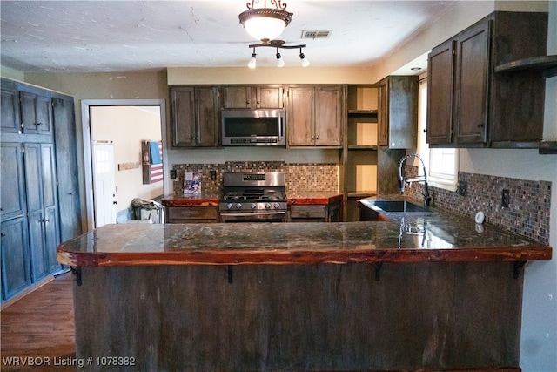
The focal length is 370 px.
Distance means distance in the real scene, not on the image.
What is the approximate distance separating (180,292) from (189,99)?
291cm

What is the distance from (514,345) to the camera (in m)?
2.21

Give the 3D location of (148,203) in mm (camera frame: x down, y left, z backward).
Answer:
(328, 2449, -6980)

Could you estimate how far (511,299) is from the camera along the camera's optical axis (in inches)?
85.8

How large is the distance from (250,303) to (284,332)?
0.27m

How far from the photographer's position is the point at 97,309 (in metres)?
2.14

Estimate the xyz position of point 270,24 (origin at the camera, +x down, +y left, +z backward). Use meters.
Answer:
(-0.94, 0.05, -2.16)

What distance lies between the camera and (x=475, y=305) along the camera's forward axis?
218 centimetres

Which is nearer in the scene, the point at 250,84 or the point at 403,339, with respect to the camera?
the point at 403,339

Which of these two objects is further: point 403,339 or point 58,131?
point 58,131

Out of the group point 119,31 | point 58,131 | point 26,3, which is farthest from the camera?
point 58,131

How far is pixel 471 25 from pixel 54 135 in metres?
4.30

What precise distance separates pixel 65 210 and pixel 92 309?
2812mm

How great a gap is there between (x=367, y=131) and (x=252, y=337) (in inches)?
130

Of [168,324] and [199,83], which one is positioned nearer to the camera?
[168,324]

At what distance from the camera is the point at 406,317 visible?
7.16 feet

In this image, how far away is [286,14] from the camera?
214 centimetres

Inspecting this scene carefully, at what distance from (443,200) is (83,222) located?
4347mm

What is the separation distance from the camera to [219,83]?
14.9 ft

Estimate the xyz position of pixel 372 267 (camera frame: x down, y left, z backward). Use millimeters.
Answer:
(468, -546, -2145)

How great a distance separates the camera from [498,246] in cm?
200

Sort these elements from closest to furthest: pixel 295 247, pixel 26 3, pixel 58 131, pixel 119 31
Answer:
pixel 295 247, pixel 26 3, pixel 119 31, pixel 58 131

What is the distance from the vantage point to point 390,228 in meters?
2.45
